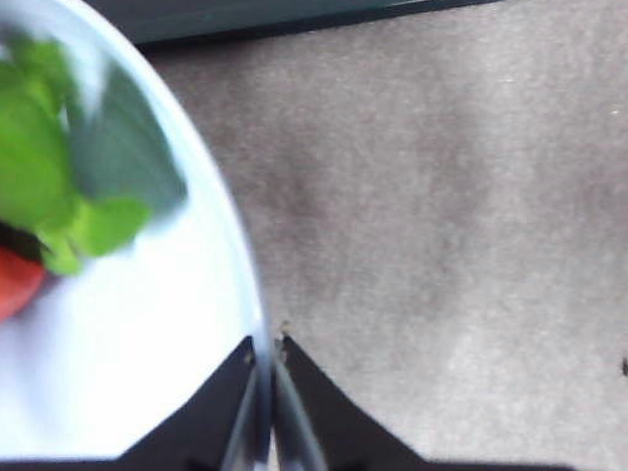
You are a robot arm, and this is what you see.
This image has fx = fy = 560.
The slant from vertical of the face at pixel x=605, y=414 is 90°.
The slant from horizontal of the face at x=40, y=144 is 56°.
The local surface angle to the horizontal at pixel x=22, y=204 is 28°.
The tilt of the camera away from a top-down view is 22°.
